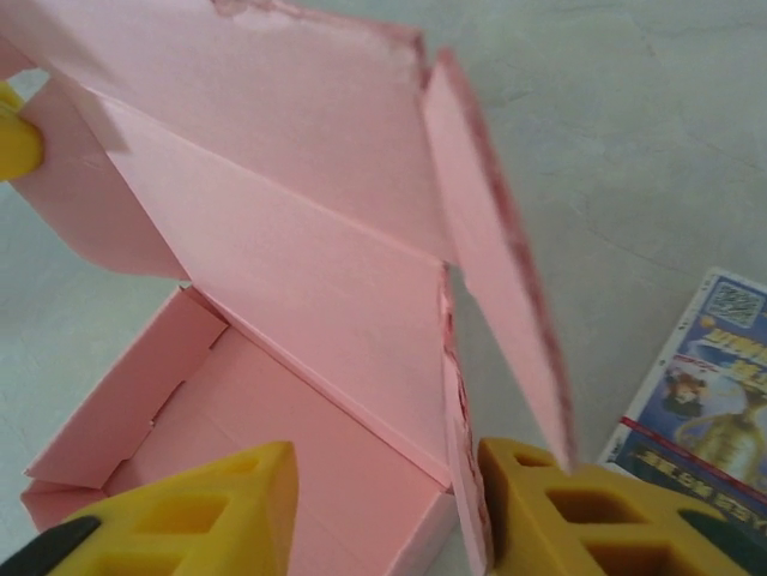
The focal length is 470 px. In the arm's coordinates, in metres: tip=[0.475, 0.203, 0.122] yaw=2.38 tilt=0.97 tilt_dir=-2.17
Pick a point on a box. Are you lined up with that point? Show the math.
Box: pixel (707, 397)
Where the gripper would land, going straight down: (438, 496)
Offset right in the image ≈ 0.093 m
Offset up in the image ≈ 0.029 m
Image right, in the arm's axes = (cos(yaw), sin(yaw)) = (cos(2.38), sin(2.38)) = (-0.724, 0.690)
Image up, in the arm's axes = (-sin(yaw), cos(yaw)) = (-0.690, -0.724)
Move = offset right × image right + offset up × image up = 0.093 × (-0.724, 0.690) + 0.029 × (-0.690, -0.724) = (-0.087, 0.043) m
New position = tip + move = (0.475, 0.203) + (-0.087, 0.043) = (0.388, 0.246) m
Length of the move = √((-0.087)² + 0.043²) = 0.097 m
Lined up (within 0.02 m)? 0.097 ≥ 0.02, so no
